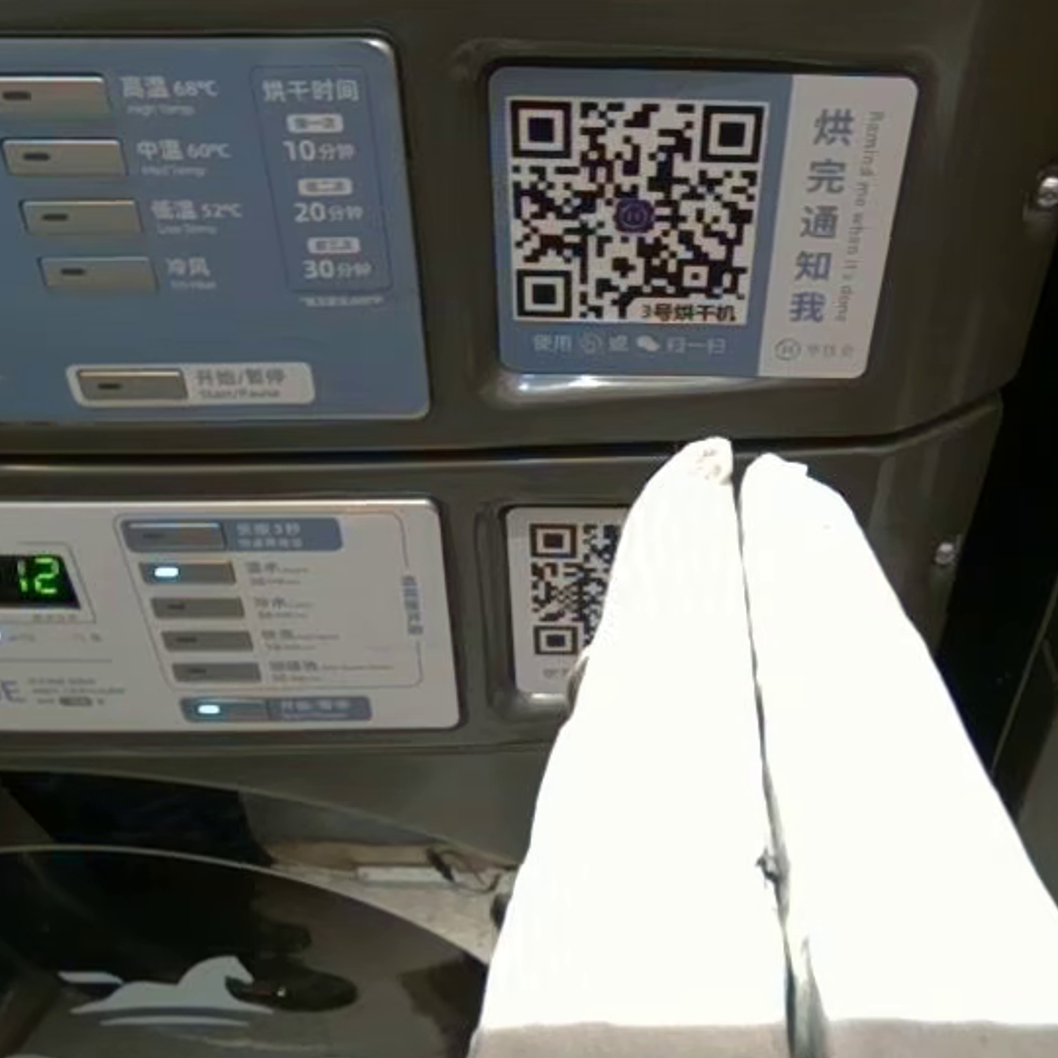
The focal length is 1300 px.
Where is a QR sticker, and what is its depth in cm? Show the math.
Pixel: (639, 171)
Edge pixels: (506, 208), (761, 213)
Size in the image = sqrt((761 - 506)^2 + (213 - 208)^2) = 255 px
True size: about 6.3 cm
Depth = focal length * true size / size in the image = 1300 * 6.3 / 255 = 32.1 cm
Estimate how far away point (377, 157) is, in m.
0.30
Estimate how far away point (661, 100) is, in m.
0.30
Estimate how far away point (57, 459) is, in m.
0.36
